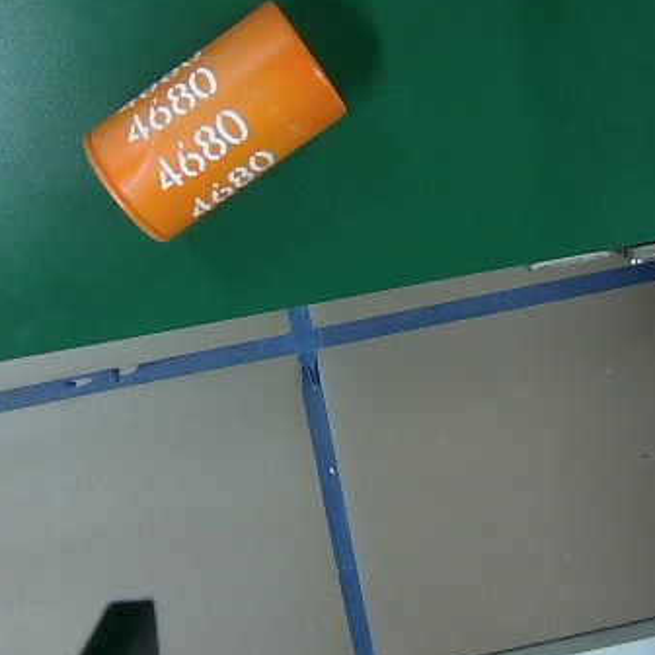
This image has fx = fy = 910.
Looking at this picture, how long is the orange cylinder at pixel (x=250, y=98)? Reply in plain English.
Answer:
That's around 82 mm.
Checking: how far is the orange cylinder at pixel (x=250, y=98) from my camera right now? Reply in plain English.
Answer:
I'd say 299 mm.
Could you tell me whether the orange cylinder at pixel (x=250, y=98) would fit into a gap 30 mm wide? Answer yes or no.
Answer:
No.
